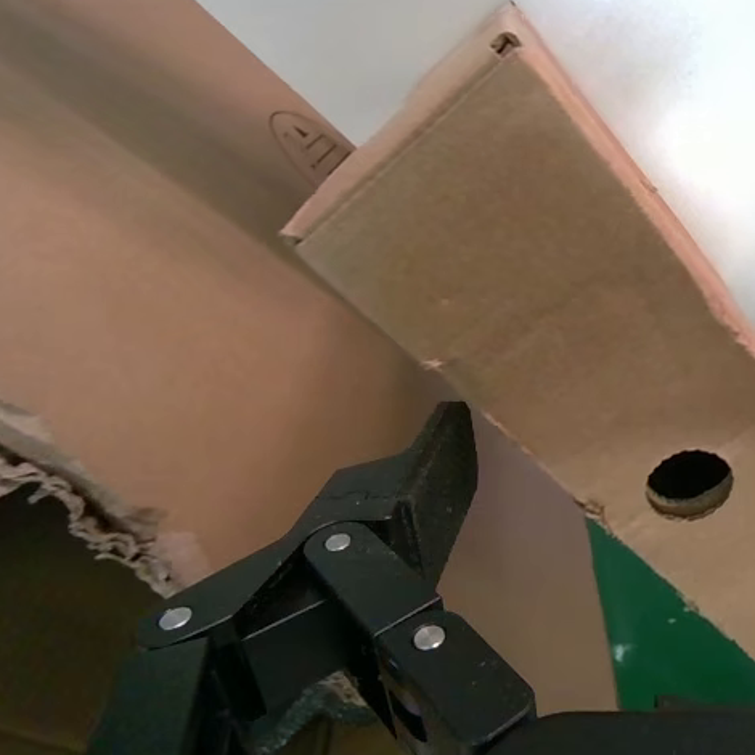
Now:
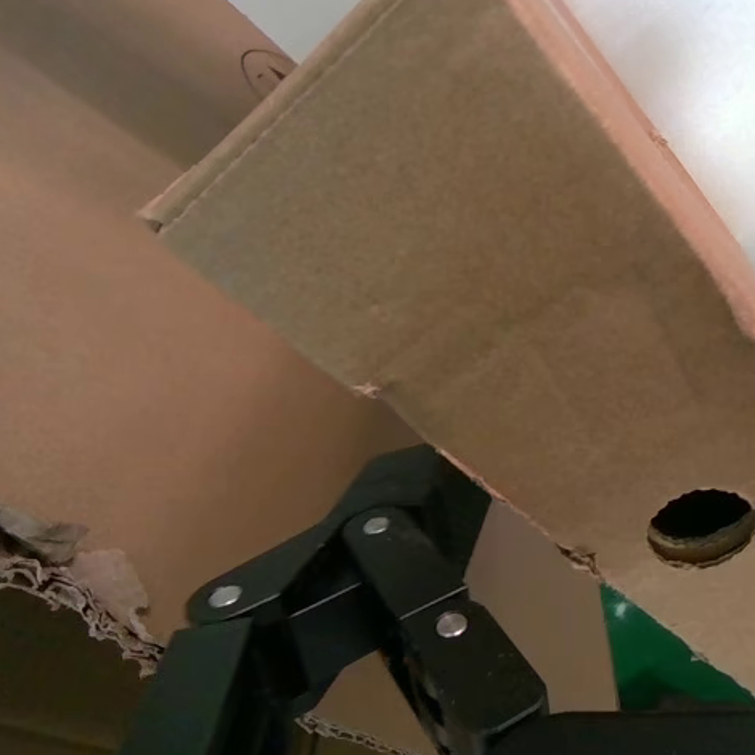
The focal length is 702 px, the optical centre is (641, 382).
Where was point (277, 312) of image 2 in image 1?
[375, 300]
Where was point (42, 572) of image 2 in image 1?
[133, 546]
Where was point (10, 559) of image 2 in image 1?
[107, 535]
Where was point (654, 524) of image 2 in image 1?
[651, 481]
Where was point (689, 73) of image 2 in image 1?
[679, 127]
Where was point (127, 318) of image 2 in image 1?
[185, 343]
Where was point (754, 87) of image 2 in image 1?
[736, 139]
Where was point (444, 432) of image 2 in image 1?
[492, 398]
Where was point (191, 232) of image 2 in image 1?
[321, 239]
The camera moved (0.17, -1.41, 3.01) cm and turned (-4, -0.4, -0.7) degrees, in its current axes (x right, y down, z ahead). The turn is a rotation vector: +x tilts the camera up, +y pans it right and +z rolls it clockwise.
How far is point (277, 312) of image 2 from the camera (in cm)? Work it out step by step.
In image 1: (375, 300)
Lens distortion: small
Without the rotation = (375, 300) rotated by (4, 0.4, 0.7) degrees = (379, 247)
Disparity in x = 379 − 277 = 102 px
Pixels from centre = 379 − 641 = -262 px
Depth = (focal length × move right − pixels from centre × move ahead) ÷ disparity = (702 × 0.17 − (-262) × 3.01) ÷ 102 = (119.34 − (-788.62)) ÷ 102 = 907.96 ÷ 102 = 8.9 cm
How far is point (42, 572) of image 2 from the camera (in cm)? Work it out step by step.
In image 1: (133, 546)
Lens distortion: small
Without the rotation = (133, 546) rotated by (4, 0.4, 0.7) degrees = (145, 488)
Disparity in x = 145 − 42 = 103 px
Pixels from centre = 145 − 641 = -496 px
Depth = (focal length × move right − pixels from centre × move ahead) ÷ disparity = (702 × 0.17 − (-496) × 3.01) ÷ 103 = (119.34 − (-1492.96)) ÷ 103 = 1612.3 ÷ 103 = 15.7 cm
